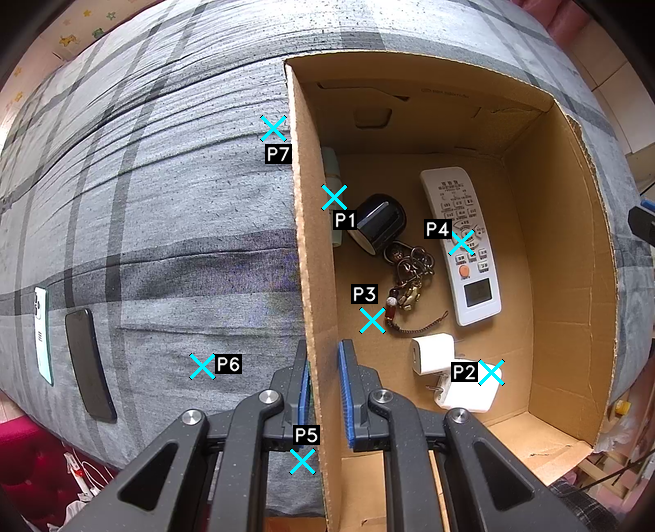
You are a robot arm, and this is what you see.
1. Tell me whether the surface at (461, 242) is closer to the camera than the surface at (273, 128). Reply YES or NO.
YES.
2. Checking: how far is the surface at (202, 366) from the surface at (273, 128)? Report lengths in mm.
241 mm or so.
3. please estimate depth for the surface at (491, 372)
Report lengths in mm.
Roughly 165 mm from the viewpoint.
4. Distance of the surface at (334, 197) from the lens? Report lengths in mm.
Close to 187 mm.
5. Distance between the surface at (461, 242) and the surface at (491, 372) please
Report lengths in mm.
The distance is about 112 mm.
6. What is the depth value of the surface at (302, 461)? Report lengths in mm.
Depth: 188 mm.
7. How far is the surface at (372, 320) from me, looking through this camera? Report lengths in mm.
It's about 200 mm away.
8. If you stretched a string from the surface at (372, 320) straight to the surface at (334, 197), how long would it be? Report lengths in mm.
Roughly 102 mm in a straight line.
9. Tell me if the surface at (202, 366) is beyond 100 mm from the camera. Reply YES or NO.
YES.
